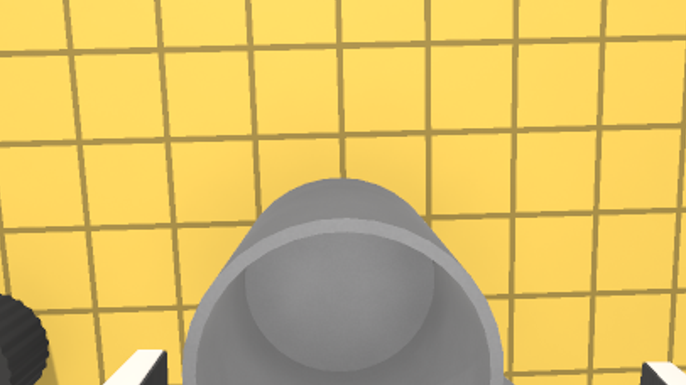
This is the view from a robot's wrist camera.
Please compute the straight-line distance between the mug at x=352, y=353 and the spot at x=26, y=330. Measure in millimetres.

111 millimetres

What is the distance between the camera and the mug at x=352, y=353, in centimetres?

22.4 centimetres

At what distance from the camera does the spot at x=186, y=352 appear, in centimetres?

14.0 centimetres

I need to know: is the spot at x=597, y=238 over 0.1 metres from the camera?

yep

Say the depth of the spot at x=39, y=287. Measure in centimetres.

22.4 centimetres

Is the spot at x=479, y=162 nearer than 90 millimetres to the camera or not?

nope

